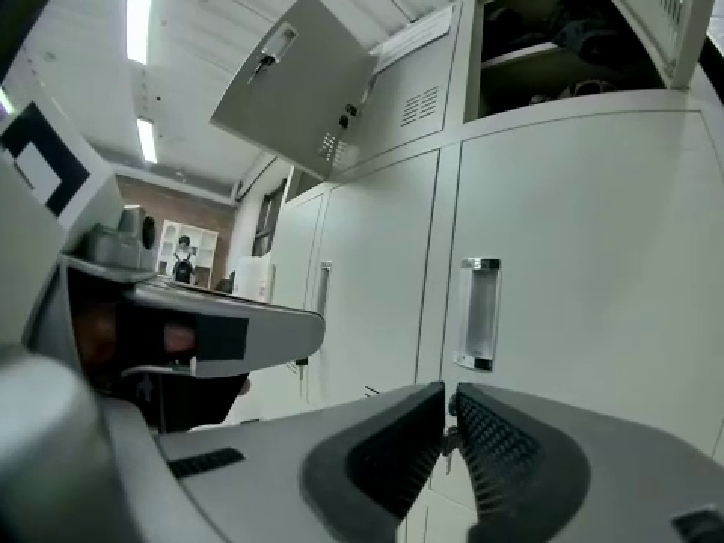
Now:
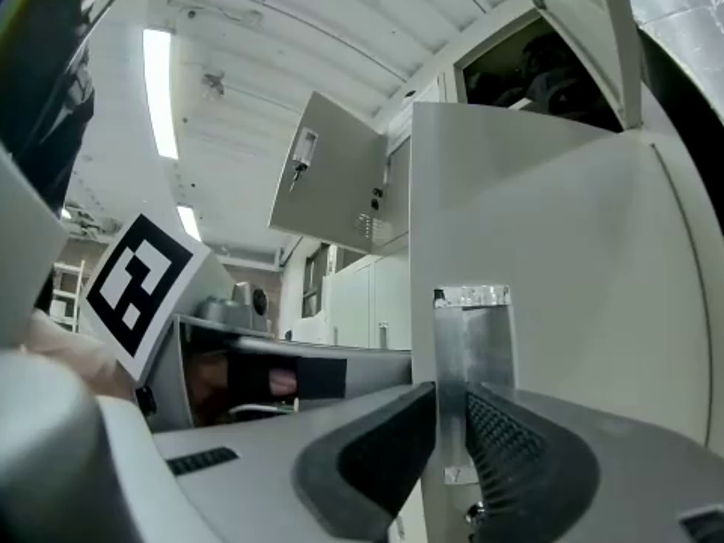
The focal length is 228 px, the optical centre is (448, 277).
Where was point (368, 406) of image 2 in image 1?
on the gripper
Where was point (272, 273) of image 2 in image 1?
[226, 207]
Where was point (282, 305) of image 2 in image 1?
[233, 243]
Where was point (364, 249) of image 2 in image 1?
[321, 174]
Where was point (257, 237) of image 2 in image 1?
[216, 165]
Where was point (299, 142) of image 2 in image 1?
[273, 36]
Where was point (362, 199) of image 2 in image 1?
[332, 115]
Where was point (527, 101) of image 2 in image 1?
[552, 45]
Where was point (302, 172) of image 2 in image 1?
[267, 67]
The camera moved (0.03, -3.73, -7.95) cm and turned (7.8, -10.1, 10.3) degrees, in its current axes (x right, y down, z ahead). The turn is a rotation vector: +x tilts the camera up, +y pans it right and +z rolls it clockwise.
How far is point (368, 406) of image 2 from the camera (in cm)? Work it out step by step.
Same point in image 1: it moves with the camera, so can't triangulate
Depth by eye ≈ 7.8 cm
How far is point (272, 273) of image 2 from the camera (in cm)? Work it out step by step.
Same point in image 1: (226, 207)
Lens distortion: too large to triangulate
Depth by eye ≈ 413.8 cm
